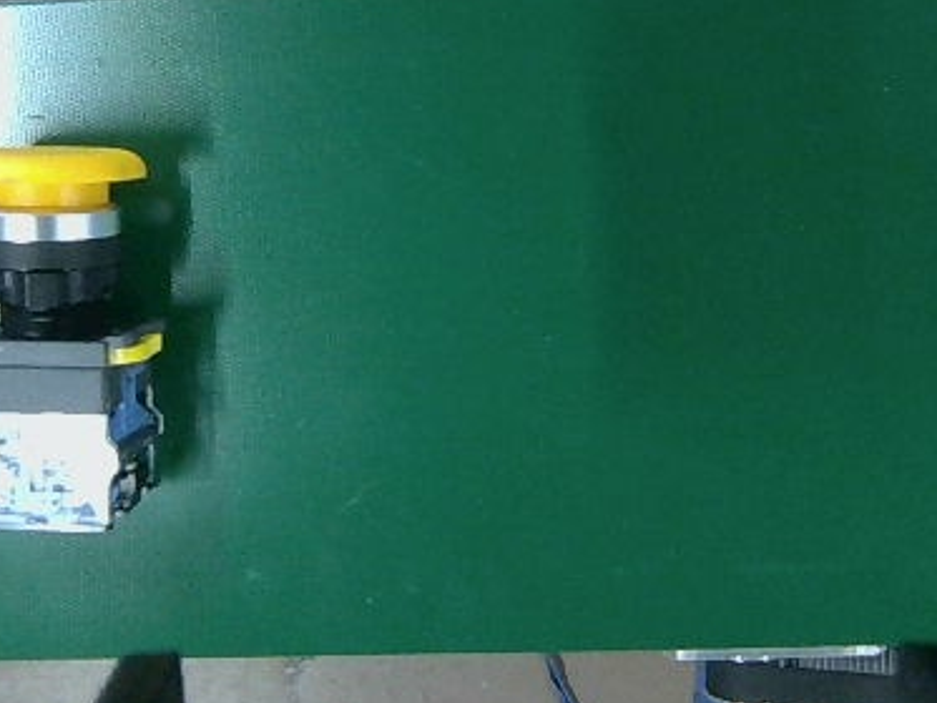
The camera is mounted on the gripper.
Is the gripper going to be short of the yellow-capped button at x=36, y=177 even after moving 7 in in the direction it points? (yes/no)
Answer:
No.
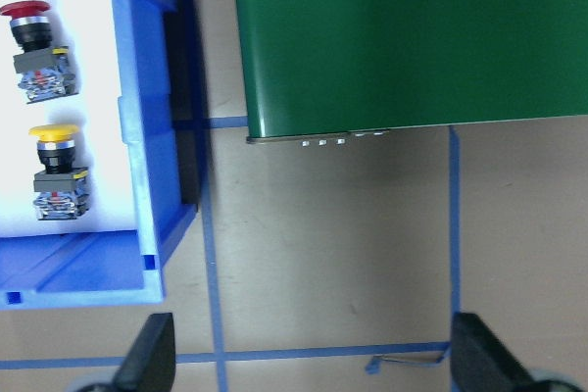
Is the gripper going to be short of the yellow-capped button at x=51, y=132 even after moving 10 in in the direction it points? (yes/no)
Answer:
No.
